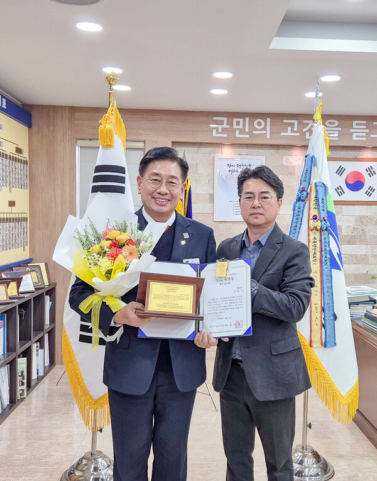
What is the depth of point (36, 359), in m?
4.152
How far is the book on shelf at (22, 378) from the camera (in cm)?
379.7
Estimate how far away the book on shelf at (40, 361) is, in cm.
431.6
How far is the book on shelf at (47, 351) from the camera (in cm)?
450.0
